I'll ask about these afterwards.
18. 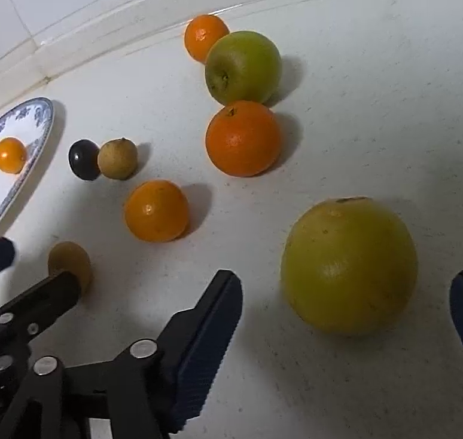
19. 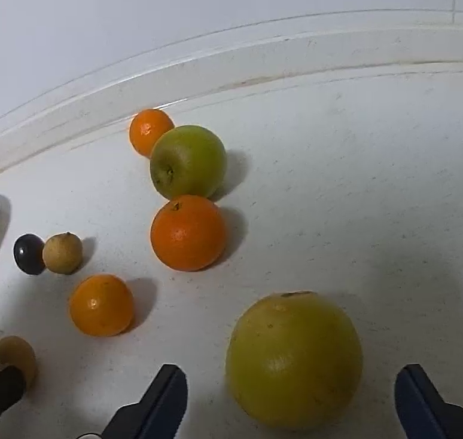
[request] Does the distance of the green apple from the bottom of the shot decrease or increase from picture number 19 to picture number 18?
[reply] increase
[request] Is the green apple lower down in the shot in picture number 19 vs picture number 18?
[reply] yes
